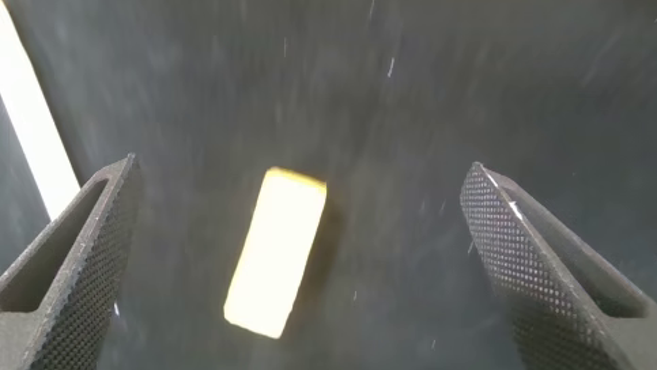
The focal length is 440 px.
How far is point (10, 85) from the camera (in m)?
0.22
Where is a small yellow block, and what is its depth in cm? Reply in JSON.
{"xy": [267, 276], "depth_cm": 18.5}
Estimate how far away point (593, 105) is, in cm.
19.2
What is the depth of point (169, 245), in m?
0.23
